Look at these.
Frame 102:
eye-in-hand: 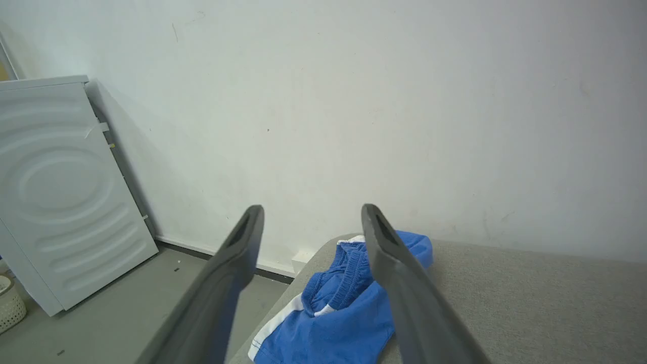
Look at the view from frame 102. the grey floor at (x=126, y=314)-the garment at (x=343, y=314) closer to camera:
The garment
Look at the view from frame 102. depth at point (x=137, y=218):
1255 millimetres
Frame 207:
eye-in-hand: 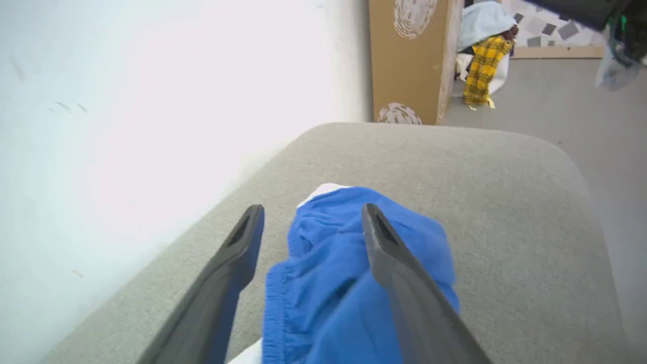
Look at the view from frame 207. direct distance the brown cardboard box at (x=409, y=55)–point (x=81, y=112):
892 millimetres
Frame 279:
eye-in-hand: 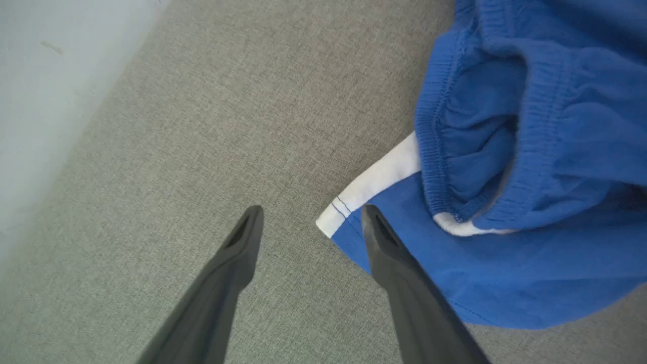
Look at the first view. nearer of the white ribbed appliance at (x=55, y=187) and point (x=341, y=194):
Point (x=341, y=194)
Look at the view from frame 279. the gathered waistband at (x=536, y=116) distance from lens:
103 millimetres
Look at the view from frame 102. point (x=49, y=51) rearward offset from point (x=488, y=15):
764 millimetres
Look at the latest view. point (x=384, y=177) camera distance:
151 millimetres
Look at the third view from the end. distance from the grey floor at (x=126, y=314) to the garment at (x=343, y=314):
1163 millimetres
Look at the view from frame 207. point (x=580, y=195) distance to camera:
293 millimetres
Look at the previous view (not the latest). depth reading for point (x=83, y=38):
305 millimetres
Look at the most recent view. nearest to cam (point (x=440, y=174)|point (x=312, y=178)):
Point (x=440, y=174)
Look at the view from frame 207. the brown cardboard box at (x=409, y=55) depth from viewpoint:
857 millimetres
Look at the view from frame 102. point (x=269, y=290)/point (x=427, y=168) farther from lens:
Point (x=269, y=290)
